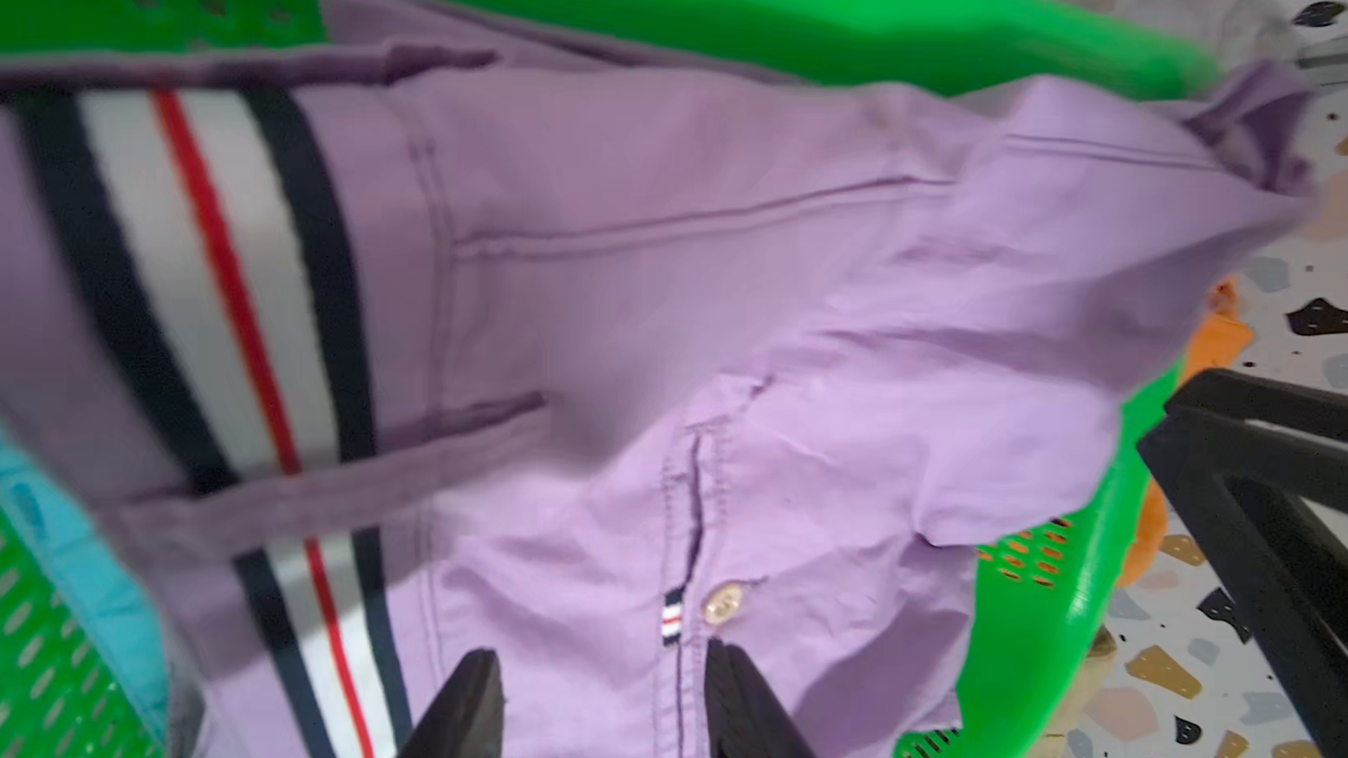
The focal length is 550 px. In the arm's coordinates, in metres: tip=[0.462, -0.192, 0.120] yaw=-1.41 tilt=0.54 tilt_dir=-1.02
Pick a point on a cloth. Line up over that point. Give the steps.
Cloth: pixel (683, 451)
Going straight down, the gripper lands at: (535, 553)
Gap right in the picture ≈ 0.037 m
Gap up in the picture ≈ 0.016 m
Picture right, in the arm's axes = (cos(yaw), sin(yaw)) = (cos(-1.41), sin(-1.41)) = (0.160, -0.987)
Picture up, in the arm's axes = (-sin(yaw), cos(yaw)) = (0.987, 0.160)
Move = gap right × picture right + gap up × picture up = 0.037 × (0.160, -0.987) + 0.016 × (0.987, 0.160) = (0.022, -0.034) m
New position = tip + move = (0.462, -0.192) + (0.022, -0.034) = (0.484, -0.226) m
Distance to move = √(0.022² + (-0.034)²) = 0.040 m
Already lined up (within 0.02 m)? 0.040 ≥ 0.02, so no
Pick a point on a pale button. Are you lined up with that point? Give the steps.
Pale button: pixel (722, 607)
Going straight down, the gripper lands at: (535, 553)
Gap right in the picture ≈ 0.059 m
Gap up in the picture ≈ -0.039 m
Picture right, in the arm's axes = (cos(yaw), sin(yaw)) = (cos(-1.41), sin(-1.41)) = (0.160, -0.987)
Picture up, in the arm's axes = (-sin(yaw), cos(yaw)) = (0.987, 0.160)
Move = gap right × picture right + gap up × picture up = 0.059 × (0.160, -0.987) + (-0.039) × (0.987, 0.160) = (-0.029, -0.064) m
New position = tip + move = (0.462, -0.192) + (-0.029, -0.064) = (0.433, -0.256) m
Distance to move = √((-0.029)² + (-0.064)²) = 0.070 m
Lined up (within 0.02 m)? 0.070 ≥ 0.02, so no
